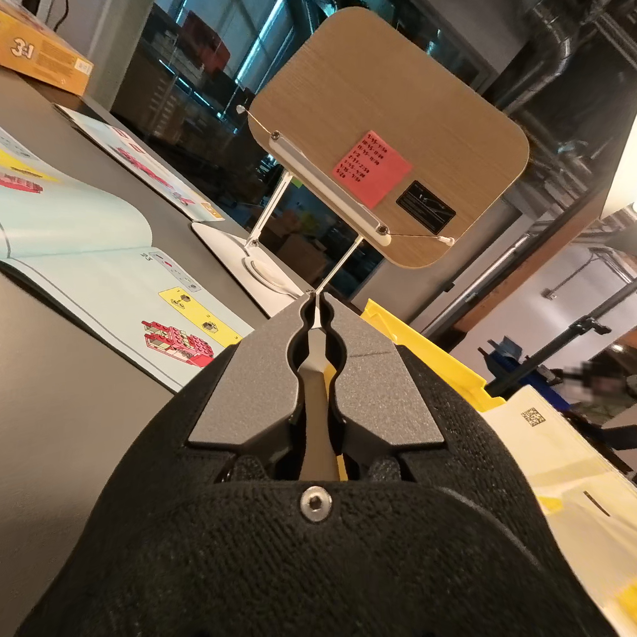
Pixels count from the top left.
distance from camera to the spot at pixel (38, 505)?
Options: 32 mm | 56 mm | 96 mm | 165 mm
96 mm

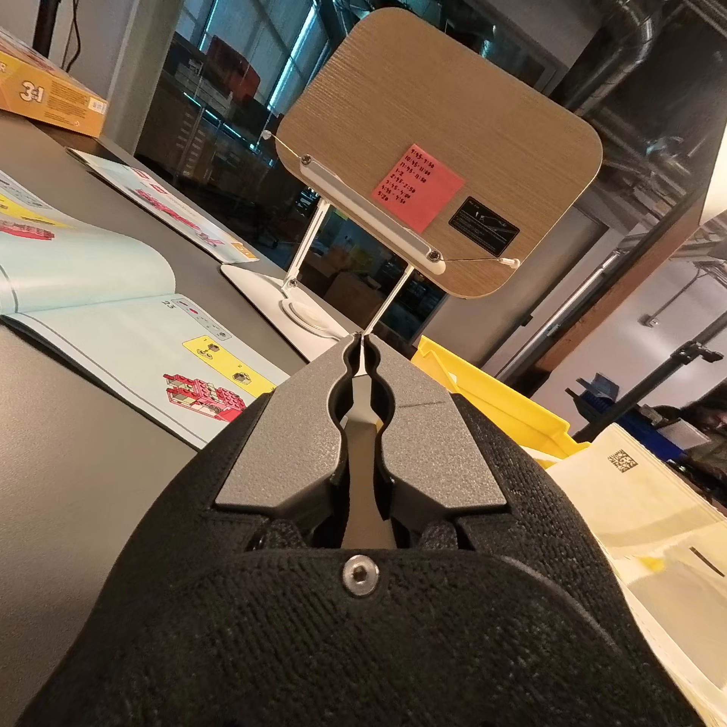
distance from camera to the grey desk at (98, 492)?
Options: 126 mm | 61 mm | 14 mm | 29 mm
126 mm

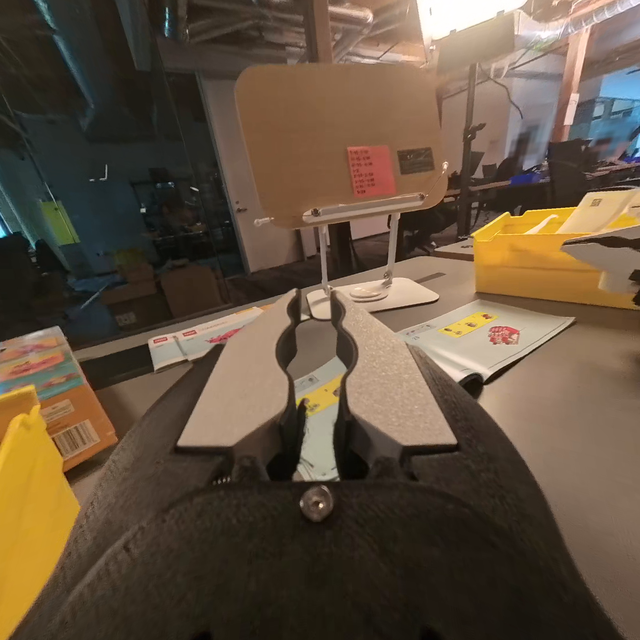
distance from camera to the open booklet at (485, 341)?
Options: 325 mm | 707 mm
325 mm

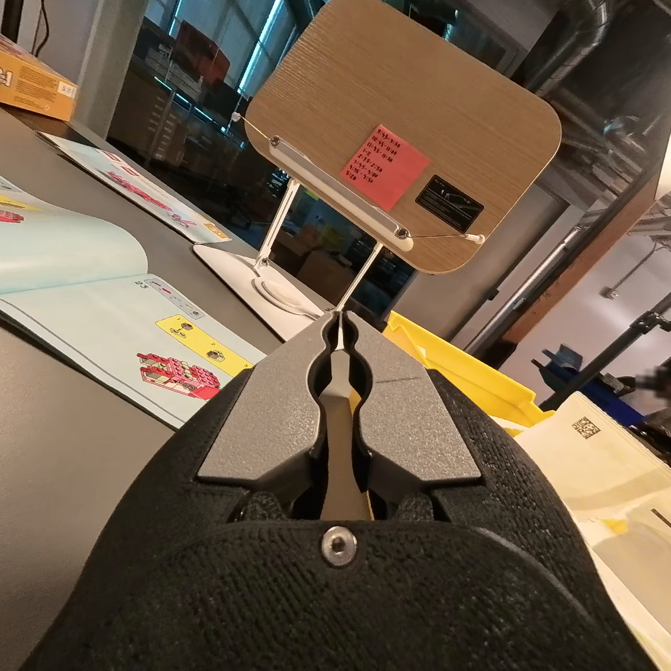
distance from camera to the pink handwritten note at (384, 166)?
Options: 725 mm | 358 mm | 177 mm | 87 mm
358 mm

